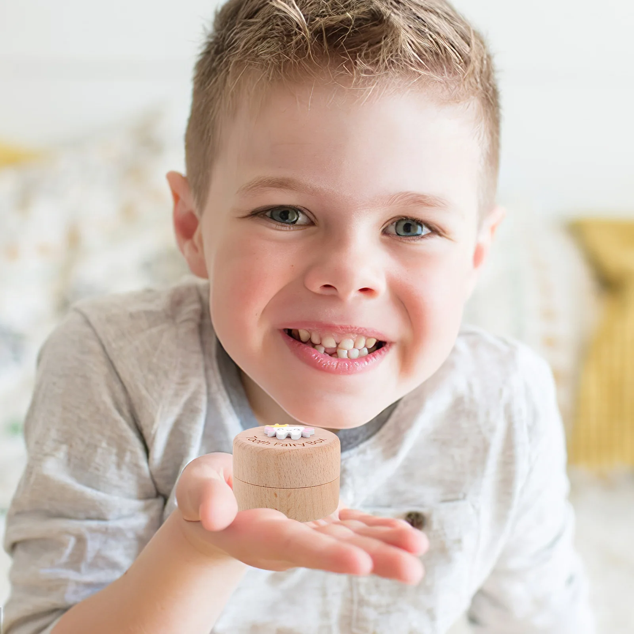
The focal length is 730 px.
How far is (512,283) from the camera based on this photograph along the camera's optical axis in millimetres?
1074

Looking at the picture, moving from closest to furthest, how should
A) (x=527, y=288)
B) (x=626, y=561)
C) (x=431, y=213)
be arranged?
(x=431, y=213) < (x=626, y=561) < (x=527, y=288)

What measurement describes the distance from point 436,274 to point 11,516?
35 centimetres

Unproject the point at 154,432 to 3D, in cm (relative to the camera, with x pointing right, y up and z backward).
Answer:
(-12, -8, -53)

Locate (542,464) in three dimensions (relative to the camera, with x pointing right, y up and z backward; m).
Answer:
(0.20, -0.13, -0.64)

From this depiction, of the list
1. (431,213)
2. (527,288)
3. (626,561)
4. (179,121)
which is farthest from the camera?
(179,121)

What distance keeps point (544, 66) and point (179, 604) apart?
1206mm

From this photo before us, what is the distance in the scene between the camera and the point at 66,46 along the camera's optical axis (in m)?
1.40

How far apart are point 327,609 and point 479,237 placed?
316mm

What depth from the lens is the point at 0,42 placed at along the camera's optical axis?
1.40m

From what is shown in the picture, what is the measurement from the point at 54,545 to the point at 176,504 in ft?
0.31

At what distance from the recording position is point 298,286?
0.43 meters

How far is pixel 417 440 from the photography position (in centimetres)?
60

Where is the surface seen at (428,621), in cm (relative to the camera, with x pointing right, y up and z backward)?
(9, -25, -59)

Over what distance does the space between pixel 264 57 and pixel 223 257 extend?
129mm

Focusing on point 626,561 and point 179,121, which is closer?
point 626,561

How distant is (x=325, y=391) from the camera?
446mm

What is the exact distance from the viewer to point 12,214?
1167mm

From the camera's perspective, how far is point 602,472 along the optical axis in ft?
3.17

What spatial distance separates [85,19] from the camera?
1.38m

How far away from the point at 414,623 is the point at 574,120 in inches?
41.6

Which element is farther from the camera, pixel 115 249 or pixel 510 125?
pixel 510 125

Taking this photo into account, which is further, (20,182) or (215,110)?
(20,182)
